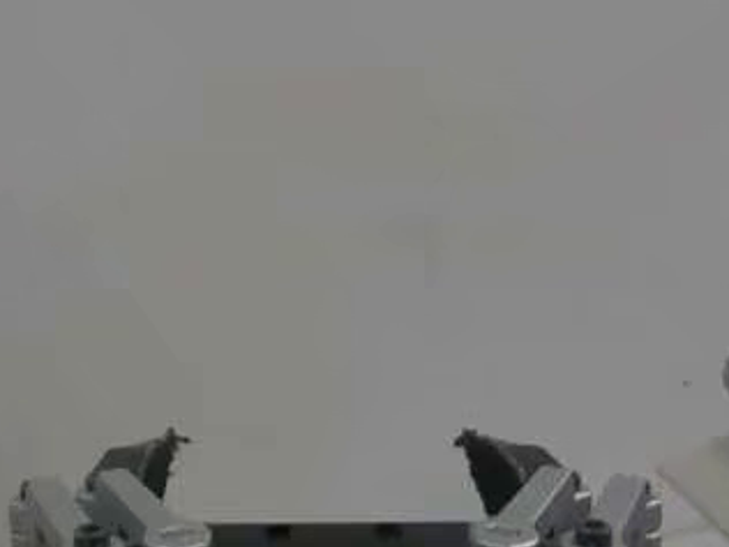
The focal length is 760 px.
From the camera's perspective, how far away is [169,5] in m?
0.59

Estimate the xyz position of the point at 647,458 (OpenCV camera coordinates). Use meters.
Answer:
(0.246, 0.162, 0.696)

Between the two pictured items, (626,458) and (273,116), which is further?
(626,458)

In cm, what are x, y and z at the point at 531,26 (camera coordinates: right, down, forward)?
(13.1, -19.7, 62.2)

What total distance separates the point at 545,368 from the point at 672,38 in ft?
0.94

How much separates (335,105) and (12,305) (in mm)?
318

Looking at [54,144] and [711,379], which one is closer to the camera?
[54,144]

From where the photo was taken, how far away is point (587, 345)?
0.67 metres

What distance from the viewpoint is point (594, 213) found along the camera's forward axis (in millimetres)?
652

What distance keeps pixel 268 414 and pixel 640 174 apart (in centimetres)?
36.8

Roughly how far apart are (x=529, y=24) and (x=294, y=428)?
1.262 feet

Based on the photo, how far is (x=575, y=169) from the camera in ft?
2.11

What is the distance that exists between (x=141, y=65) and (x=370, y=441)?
14.53 inches

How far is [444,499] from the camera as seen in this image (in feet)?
2.23

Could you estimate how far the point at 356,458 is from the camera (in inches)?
26.18

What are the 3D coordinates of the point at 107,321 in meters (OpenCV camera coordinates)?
(-0.218, 0.041, 0.623)

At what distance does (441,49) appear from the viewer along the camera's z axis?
61.8cm

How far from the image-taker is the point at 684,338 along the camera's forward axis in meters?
0.68

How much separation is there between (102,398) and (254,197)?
0.711ft

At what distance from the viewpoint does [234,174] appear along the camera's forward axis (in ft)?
2.02
